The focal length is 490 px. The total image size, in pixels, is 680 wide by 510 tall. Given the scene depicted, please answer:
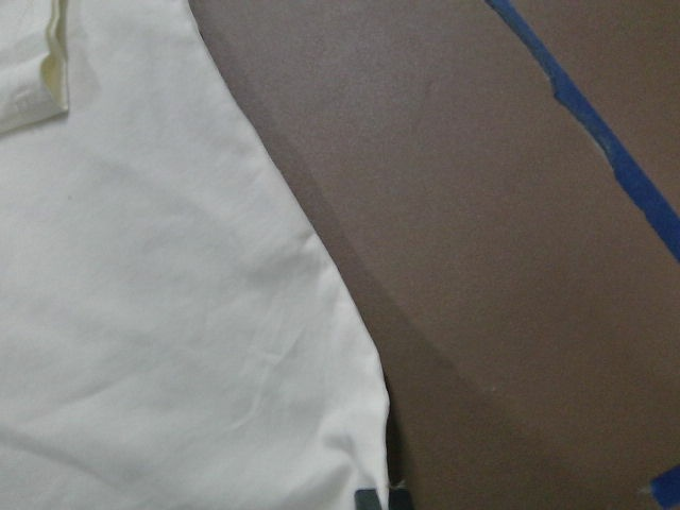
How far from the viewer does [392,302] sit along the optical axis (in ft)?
0.639

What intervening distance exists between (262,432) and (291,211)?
8.7 cm

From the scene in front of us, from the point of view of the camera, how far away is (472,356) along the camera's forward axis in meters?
0.186

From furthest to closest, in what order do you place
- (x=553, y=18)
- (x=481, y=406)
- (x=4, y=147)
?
(x=4, y=147) → (x=553, y=18) → (x=481, y=406)

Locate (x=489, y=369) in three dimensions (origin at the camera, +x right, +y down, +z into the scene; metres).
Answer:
(0.055, 0.043, 0.184)

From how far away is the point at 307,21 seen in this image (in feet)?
0.745

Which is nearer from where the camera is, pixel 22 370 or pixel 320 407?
pixel 320 407

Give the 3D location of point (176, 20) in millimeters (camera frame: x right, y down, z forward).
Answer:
(-78, -111, 233)

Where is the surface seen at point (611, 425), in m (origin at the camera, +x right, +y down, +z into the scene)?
(0.096, 0.061, 0.174)

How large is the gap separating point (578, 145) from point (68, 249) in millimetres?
222

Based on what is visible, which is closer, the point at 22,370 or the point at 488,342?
the point at 488,342

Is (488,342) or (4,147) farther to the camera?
(4,147)

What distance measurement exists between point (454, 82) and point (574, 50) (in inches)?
1.99

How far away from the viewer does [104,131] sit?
229 millimetres

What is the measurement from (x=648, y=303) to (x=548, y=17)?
0.125m

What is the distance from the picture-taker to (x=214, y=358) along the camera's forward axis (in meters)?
0.199

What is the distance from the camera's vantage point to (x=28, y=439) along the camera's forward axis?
0.204 m

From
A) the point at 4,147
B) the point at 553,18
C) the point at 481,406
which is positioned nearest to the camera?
the point at 481,406

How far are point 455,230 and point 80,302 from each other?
0.163 m

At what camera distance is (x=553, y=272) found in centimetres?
18.7

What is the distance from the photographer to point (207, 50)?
22.9 cm

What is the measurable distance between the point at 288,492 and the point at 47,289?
0.138 meters

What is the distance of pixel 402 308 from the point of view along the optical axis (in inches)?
7.62
